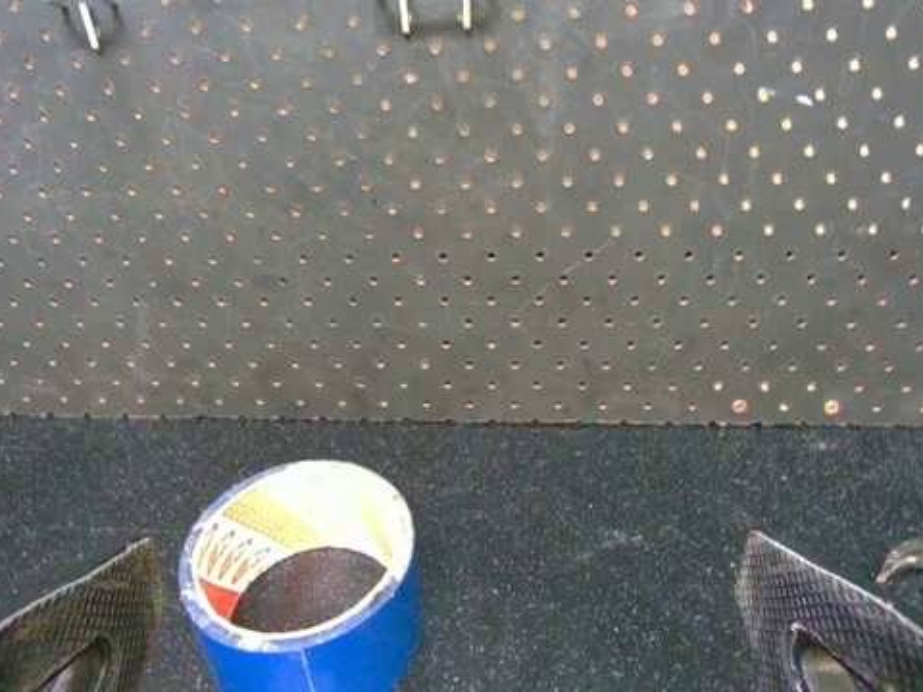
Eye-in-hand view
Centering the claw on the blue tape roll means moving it 3.6 cm left and 11.6 cm down.
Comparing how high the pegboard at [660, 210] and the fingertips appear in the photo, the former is higher.
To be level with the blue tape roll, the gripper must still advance 6.4 cm.
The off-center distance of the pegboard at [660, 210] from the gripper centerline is 10.1 cm right.
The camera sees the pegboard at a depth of 31.7 cm.
